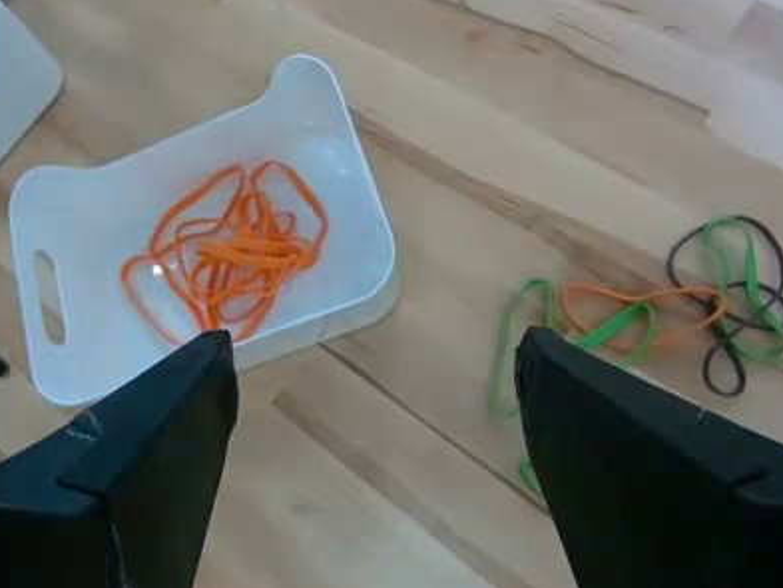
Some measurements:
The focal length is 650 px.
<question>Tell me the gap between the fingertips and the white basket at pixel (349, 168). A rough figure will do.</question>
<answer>approximately 300 mm</answer>
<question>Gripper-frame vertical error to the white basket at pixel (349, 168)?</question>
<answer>down by 35 mm</answer>
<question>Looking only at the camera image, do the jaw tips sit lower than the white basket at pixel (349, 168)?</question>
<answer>yes</answer>
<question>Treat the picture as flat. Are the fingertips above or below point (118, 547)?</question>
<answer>above</answer>
